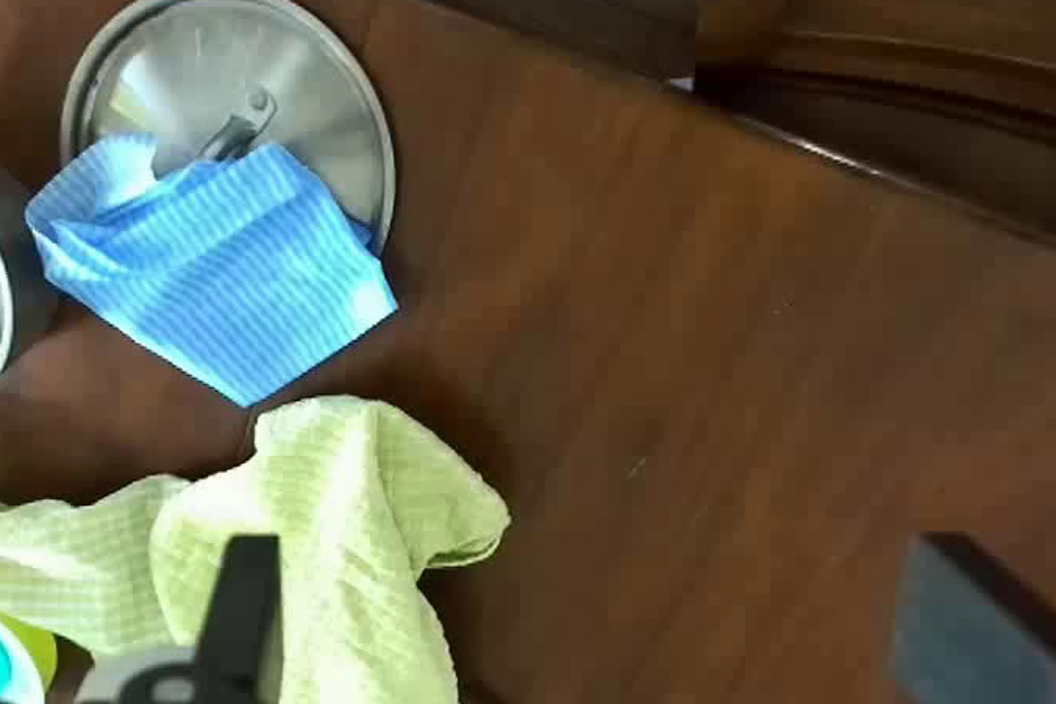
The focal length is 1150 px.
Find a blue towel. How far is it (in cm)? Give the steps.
Position in the image: (214, 258)
Edges: (101, 141), (312, 367)
Size in pixels = √((312 − 101)² + (367 − 141)²) = 309 px
Actual size ≈ 16.2 cm
Depth = focal length × actual size / size in pixels = 1150 × 16.2 / 309 = 60.3 cm
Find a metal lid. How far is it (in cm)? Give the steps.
Position in the image: (214, 63)
Edges: (87, 51), (391, 141)
Size in pixels = √((391 − 87)² + (141 − 51)²) = 317 px
Actual size ≈ 17.6 cm
Depth = focal length × actual size / size in pixels = 1150 × 17.6 / 317 = 63.8 cm
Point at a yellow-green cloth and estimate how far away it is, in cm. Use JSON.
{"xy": [380, 511], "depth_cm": 60.5}
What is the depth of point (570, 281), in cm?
60.6
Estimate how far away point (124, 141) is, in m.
0.567
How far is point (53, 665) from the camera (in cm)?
74.1
